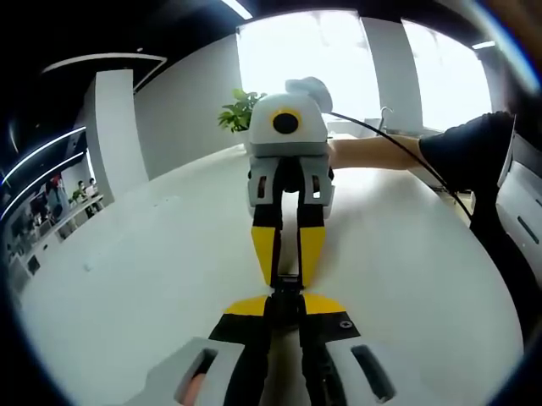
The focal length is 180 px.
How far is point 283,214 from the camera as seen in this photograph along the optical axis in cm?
26.1

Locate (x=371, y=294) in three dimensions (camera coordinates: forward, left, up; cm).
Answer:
(12.2, -7.5, -6.6)

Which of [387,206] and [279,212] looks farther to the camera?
[387,206]

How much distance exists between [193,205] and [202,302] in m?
0.253

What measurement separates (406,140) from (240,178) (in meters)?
0.401

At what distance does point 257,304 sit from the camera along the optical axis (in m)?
0.096

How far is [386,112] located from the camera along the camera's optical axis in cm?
188.3

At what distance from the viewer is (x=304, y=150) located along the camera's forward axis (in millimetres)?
164

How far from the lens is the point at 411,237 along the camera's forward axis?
0.566 ft

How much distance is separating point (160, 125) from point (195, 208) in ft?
9.688

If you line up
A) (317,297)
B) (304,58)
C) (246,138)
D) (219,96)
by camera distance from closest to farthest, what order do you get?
1. (317,297)
2. (246,138)
3. (304,58)
4. (219,96)

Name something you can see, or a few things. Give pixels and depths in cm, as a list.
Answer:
- white bench (152, 262): 18.7 cm
- small black plastic buckle (287, 290): 13.1 cm

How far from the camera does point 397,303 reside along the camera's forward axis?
0.108 m

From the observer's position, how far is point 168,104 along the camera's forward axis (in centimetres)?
208.6

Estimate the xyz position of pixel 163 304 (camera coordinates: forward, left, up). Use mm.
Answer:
(130, 110, -87)

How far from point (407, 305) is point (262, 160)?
0.628 feet

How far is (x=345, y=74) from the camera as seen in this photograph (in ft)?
5.774

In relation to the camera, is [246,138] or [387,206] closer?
[387,206]
